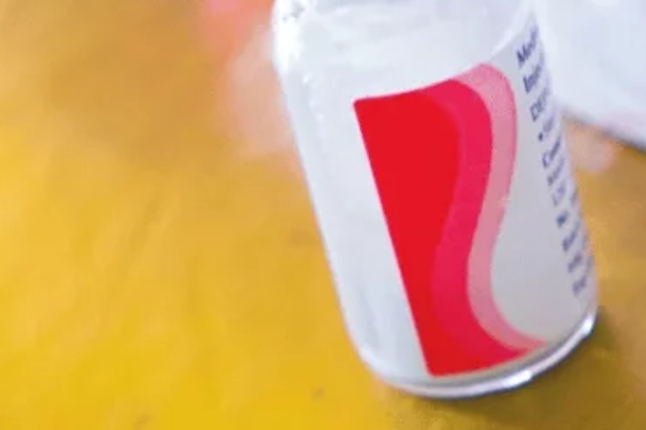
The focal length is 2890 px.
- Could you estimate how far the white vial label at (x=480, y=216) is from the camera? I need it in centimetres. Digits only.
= 16.1
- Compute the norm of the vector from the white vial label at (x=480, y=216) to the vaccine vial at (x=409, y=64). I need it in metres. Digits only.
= 0.009
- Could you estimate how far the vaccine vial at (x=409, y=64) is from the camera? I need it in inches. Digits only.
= 6.3
